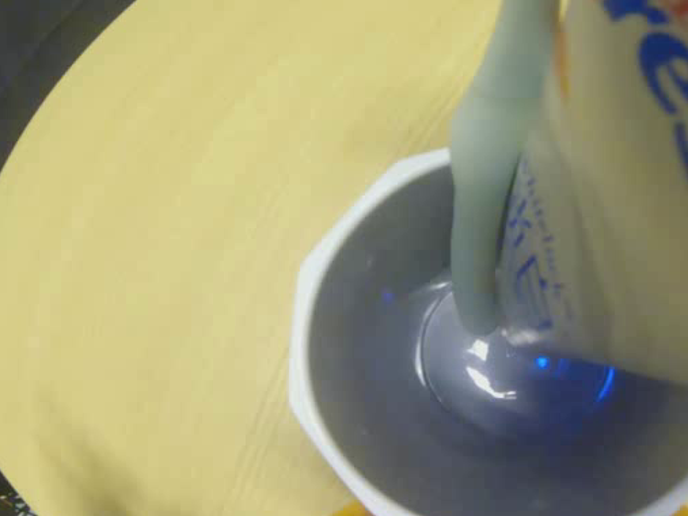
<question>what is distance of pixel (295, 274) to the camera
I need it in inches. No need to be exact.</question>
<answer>approx. 8 inches</answer>
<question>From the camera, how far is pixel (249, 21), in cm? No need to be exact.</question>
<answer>approx. 27 centimeters</answer>
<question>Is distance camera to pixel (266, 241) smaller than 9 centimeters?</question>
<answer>no</answer>
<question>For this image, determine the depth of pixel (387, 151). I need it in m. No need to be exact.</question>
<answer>approx. 0.20 meters</answer>
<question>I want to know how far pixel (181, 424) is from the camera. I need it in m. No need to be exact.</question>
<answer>approx. 0.20 meters</answer>
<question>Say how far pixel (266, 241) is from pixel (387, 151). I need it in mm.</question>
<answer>approx. 73 millimeters</answer>
